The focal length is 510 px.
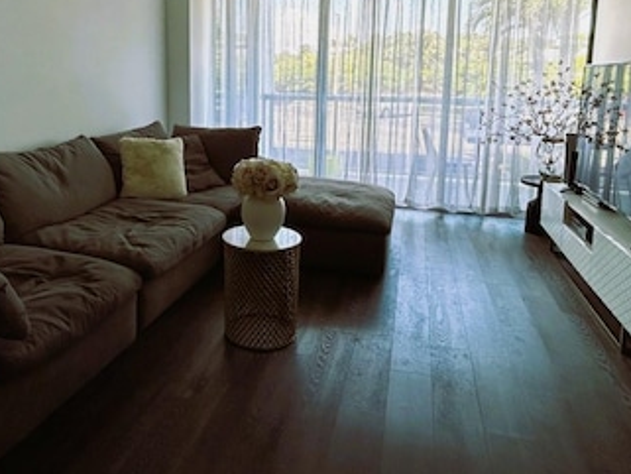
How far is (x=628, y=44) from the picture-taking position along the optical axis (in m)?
3.50

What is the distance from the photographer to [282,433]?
188cm

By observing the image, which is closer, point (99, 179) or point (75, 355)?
point (75, 355)

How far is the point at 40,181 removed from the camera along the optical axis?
2.56 meters

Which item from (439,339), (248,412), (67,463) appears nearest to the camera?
(67,463)

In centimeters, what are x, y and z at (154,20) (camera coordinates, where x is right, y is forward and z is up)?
(-139, 404, 186)

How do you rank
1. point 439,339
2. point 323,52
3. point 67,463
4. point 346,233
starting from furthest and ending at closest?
1. point 323,52
2. point 346,233
3. point 439,339
4. point 67,463

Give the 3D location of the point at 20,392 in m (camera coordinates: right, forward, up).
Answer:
(-0.92, 1.61, -0.47)

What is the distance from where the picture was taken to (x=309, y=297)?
294cm

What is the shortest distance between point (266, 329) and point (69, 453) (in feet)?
3.21

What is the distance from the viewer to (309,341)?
97.6 inches

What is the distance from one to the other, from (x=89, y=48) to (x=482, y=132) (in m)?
3.18

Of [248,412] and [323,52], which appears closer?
[248,412]

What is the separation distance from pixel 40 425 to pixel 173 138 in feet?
7.36

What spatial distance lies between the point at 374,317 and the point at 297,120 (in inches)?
97.0

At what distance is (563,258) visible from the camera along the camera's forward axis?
360 centimetres

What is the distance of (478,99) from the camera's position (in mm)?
4311

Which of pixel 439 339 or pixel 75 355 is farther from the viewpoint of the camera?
pixel 439 339

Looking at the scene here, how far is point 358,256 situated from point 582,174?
1.43 m

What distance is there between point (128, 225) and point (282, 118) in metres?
2.39

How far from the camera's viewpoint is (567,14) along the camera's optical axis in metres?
4.05

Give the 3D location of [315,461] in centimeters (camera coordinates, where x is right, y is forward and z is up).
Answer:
(-2, 177, -67)

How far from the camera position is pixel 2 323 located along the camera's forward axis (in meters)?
1.41
